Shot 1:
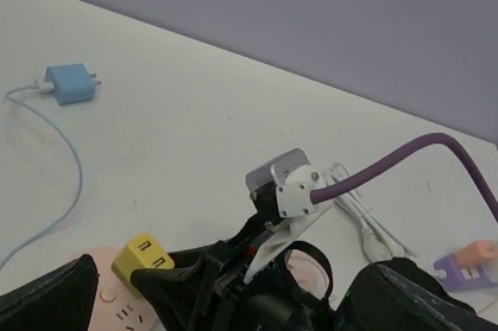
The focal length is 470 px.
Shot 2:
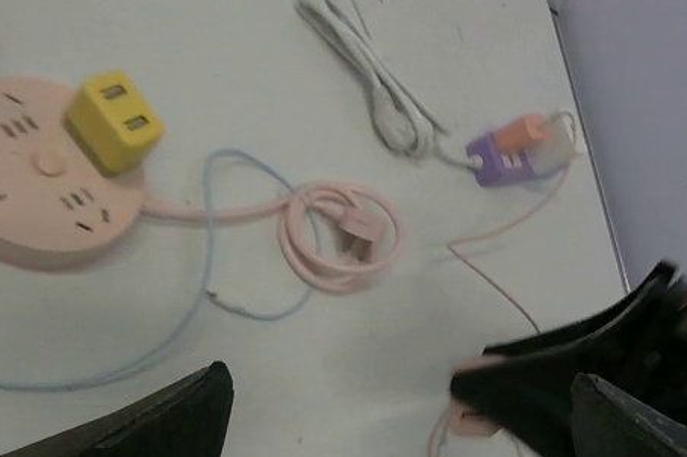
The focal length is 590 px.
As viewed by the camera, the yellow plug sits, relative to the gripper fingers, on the left.
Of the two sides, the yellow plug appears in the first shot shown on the left.
